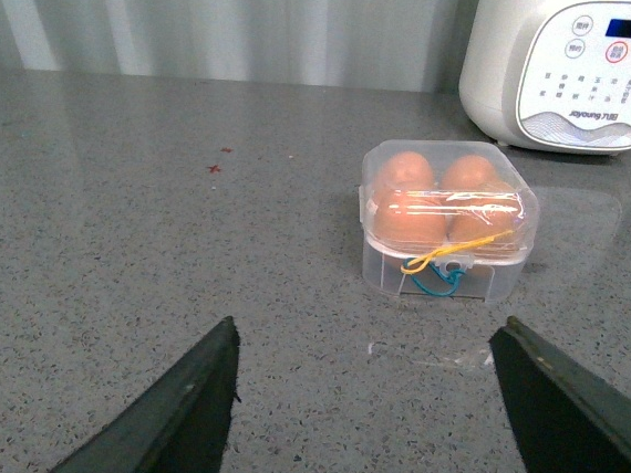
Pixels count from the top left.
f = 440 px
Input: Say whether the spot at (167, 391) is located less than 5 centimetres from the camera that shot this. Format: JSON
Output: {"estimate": false}
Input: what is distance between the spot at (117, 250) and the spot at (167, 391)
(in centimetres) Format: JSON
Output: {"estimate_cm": 24.5}
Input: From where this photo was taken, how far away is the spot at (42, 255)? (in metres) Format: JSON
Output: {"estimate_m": 0.287}
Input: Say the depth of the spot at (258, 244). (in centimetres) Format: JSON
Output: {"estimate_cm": 30.7}
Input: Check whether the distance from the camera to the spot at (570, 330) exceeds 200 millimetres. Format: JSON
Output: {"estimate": true}
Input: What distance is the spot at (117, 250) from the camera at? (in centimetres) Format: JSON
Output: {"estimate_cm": 29.4}
